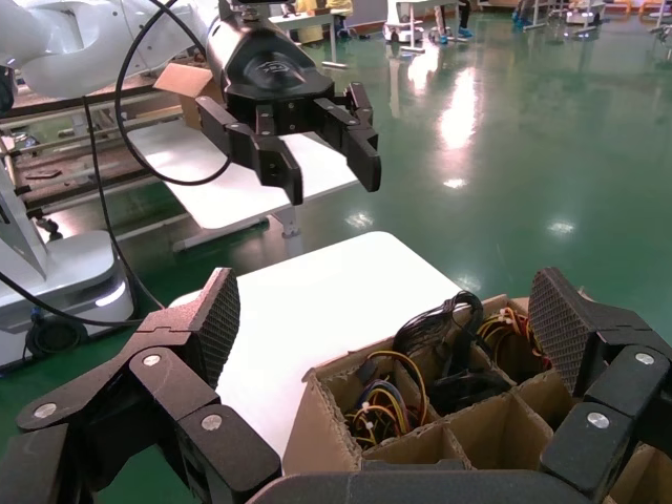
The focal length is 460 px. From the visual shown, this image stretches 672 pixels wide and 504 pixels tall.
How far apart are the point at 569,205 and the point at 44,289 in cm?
225.0

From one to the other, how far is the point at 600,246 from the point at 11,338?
7.438 ft

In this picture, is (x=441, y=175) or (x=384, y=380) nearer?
(x=384, y=380)

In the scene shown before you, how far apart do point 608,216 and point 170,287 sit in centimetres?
203.8

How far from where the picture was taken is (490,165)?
2.673 metres

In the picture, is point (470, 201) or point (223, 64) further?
point (470, 201)

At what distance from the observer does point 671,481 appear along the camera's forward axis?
1.231ft

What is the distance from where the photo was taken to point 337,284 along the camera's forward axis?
3.349 feet

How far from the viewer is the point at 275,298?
3.256 ft

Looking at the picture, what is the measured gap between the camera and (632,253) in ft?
6.126

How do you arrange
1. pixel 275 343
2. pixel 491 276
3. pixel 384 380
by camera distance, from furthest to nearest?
pixel 491 276 → pixel 275 343 → pixel 384 380

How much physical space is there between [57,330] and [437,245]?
1527 millimetres

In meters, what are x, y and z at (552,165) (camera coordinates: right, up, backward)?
(1.263, 0.504, -2.618)

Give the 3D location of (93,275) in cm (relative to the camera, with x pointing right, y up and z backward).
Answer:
(-80.5, -7.9, -154.6)

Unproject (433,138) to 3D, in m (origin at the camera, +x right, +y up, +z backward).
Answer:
(0.660, 0.772, -3.092)

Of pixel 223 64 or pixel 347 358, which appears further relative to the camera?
pixel 347 358

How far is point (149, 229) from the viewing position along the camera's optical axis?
7.649 ft

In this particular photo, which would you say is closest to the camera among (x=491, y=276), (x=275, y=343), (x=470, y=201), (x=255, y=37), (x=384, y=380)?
(x=255, y=37)

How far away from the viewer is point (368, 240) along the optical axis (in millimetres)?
1157

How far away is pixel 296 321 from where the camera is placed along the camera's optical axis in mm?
923

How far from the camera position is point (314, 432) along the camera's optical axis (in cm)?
44.4

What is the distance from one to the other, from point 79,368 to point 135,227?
3.108 ft

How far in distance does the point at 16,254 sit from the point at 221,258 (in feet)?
2.986
